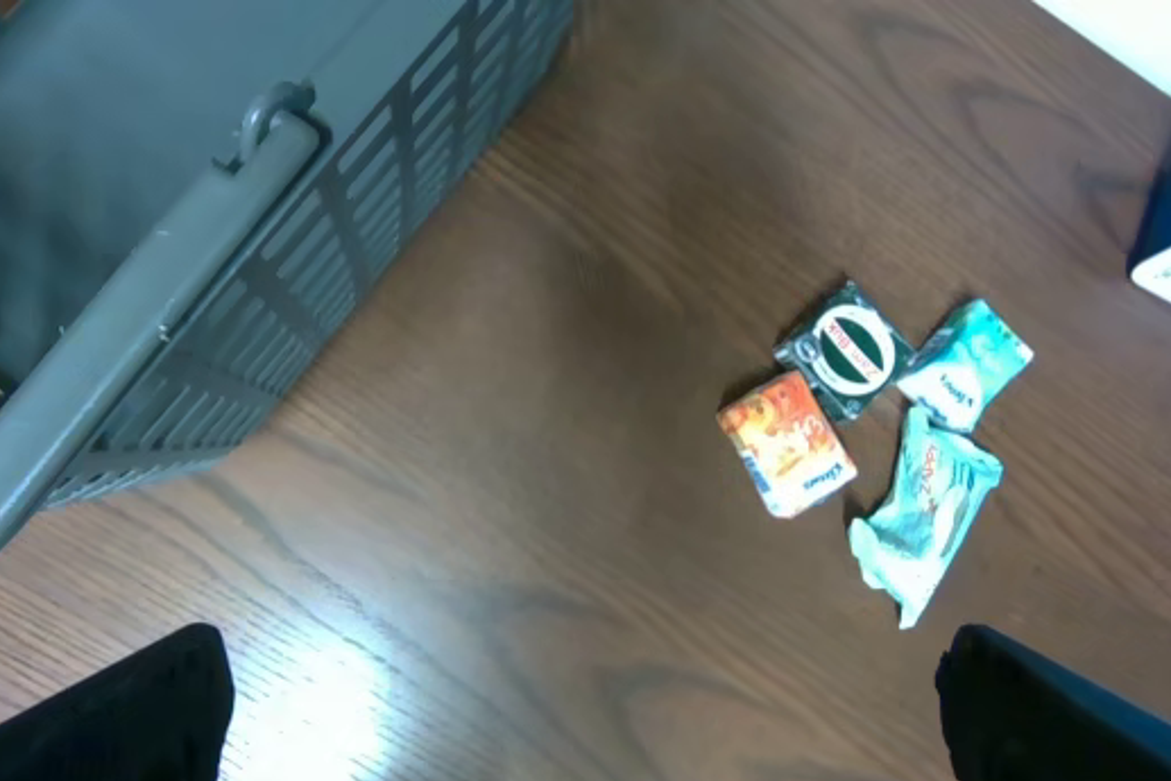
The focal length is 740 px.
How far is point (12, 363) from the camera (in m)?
0.374
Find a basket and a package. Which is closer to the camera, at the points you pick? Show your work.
Basket: at (103, 200), depth ≈ 39.0 cm
Package: at (778, 426), depth ≈ 43.0 cm
Comparison: 39.0 < 43.0
Closer to the camera: basket
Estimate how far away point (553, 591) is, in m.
0.430
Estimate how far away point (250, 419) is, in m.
0.363
